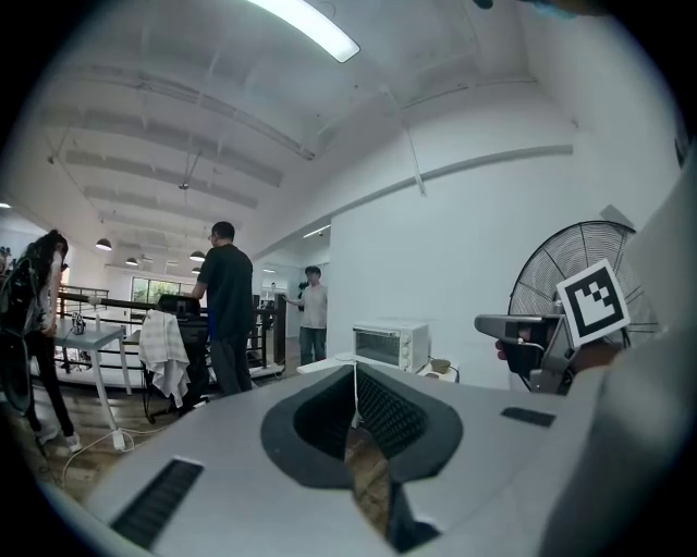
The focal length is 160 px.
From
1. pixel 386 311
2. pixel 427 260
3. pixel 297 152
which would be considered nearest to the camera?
pixel 427 260

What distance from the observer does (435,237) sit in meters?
1.037

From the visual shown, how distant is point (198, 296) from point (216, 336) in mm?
313

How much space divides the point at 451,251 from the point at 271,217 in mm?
3088

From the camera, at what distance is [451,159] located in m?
0.919

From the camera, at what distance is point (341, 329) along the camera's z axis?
1.509m

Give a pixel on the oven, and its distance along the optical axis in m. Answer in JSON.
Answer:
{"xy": [391, 344], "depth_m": 0.883}

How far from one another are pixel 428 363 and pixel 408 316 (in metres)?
0.346

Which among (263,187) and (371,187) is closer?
(371,187)

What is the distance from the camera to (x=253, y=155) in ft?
7.192

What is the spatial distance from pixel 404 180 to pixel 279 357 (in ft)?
9.564

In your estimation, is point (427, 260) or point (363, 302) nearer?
point (427, 260)

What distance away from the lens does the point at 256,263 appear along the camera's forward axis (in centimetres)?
388.0

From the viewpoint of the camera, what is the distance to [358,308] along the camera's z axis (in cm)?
140.6

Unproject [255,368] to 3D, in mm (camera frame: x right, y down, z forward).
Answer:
(-1474, 1390, 2174)

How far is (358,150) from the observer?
5.122ft

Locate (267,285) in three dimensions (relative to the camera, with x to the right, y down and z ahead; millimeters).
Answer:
(-2363, 178, 4410)

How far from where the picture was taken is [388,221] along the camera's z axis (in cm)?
129.8
